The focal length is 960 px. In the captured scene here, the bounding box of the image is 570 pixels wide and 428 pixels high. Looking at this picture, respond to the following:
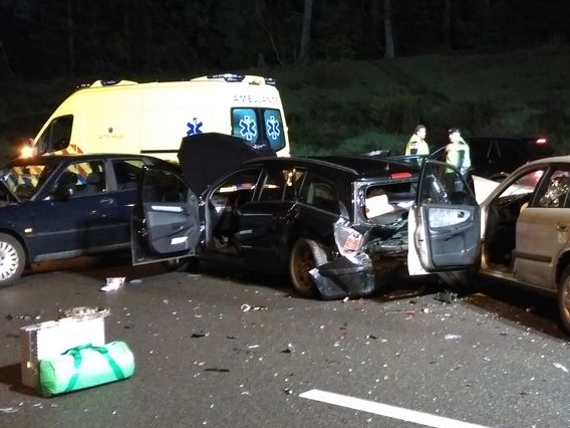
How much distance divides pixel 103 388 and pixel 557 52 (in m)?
39.4

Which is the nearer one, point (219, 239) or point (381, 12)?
point (219, 239)

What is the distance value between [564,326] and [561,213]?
0.91m

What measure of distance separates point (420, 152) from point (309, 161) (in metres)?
8.86

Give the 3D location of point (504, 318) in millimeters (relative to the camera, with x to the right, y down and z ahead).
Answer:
(1939, 930, 8359)

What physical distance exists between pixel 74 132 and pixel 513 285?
1082 cm

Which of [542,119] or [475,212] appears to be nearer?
[475,212]

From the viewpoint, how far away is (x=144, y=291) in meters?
10.5

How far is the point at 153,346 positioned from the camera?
7.89 m

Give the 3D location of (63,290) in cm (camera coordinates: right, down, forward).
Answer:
(-241, 84, 1085)

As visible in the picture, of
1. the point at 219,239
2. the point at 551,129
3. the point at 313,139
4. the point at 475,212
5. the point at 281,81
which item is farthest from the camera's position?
the point at 281,81

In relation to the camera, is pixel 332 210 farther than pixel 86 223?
No

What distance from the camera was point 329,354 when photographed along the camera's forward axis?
24.0ft

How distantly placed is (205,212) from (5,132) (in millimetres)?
36289

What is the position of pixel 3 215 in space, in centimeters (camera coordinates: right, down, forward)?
(-308, 2, 1096)

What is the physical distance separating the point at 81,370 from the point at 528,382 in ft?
9.72

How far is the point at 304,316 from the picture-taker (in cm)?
879

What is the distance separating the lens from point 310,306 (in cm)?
926

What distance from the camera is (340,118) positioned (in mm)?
37923

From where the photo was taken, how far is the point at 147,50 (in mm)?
57967

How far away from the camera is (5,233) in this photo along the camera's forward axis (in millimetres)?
11032

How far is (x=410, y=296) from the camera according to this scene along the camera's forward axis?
954 centimetres

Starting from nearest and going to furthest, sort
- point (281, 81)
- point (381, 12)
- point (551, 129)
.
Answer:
point (551, 129) → point (281, 81) → point (381, 12)
